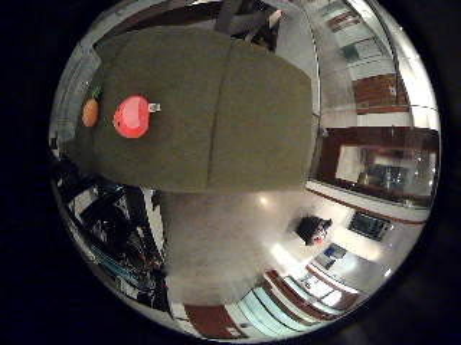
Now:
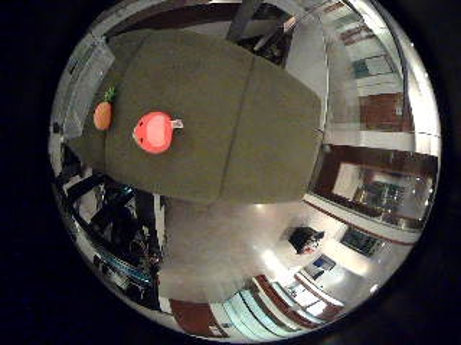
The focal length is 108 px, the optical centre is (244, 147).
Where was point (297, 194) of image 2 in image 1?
[297, 179]
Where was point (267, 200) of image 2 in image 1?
[265, 189]
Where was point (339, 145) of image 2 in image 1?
[336, 128]
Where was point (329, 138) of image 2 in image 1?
[325, 122]
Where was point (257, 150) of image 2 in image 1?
[244, 130]
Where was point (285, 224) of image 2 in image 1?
[290, 215]
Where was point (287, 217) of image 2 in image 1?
[291, 208]
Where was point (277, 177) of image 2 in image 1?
[271, 160]
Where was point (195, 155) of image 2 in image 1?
[176, 141]
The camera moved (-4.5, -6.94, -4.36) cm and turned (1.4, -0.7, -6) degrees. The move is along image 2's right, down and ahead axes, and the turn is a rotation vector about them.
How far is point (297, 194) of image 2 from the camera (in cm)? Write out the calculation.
In image 1: (297, 179)
Lens distortion: too large to triangulate
Depth ≈ 62.4 cm
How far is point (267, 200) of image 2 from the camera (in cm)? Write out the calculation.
In image 1: (265, 189)
Lens distortion: small
With the camera's turn undone = (265, 189) rotated by (-1.4, 0.7, 6) degrees = (262, 194)
Disparity in y = 194 - 200 = -6 px, too small to triangulate
Depth ≈ 53.3 cm
